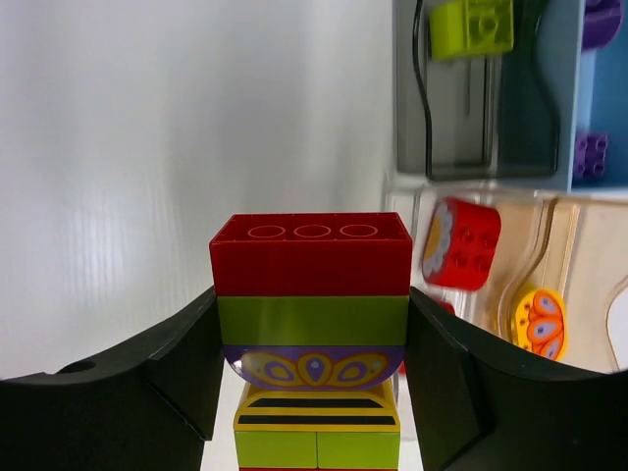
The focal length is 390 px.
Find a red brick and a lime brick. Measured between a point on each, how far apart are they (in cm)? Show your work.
Red brick: pixel (461, 240), depth: about 24.7 cm
Lime brick: pixel (471, 25), depth: about 24.3 cm
Difference in the image plane: about 13.8 cm
Depth difference = 24.7 - 24.3 = 0.4 cm
Distance = sqrt(difference in the image plane^2 + depth difference^2) = sqrt(13.8^2 + 0.4^2) = 13.8 cm
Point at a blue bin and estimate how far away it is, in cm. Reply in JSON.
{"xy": [599, 98], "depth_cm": 27.5}
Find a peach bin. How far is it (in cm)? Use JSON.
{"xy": [589, 255], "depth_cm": 30.8}
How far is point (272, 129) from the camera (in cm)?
26.0
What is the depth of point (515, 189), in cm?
24.8
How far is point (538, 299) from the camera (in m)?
0.271
